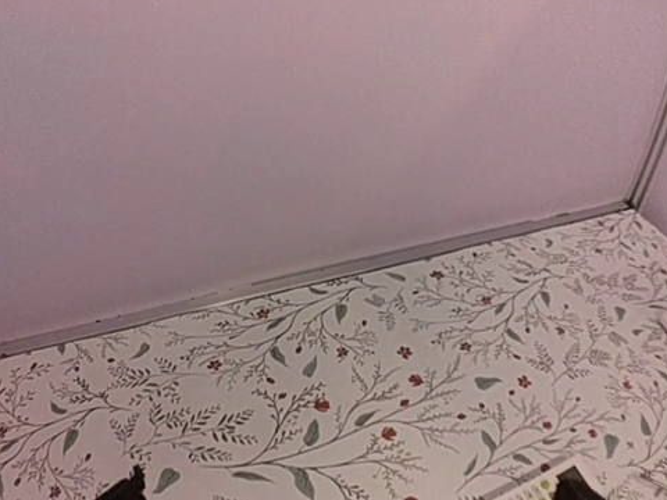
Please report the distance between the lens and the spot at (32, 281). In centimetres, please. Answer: Roughly 48.4 cm.
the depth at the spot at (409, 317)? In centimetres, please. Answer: Approximately 56.6 cm.
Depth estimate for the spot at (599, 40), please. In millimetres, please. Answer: I'd say 580 mm.
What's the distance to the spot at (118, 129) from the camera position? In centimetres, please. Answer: Looks like 43.1 cm.
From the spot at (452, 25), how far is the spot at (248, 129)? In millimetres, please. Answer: Looks like 262 mm.
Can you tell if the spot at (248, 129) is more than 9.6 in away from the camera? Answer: yep
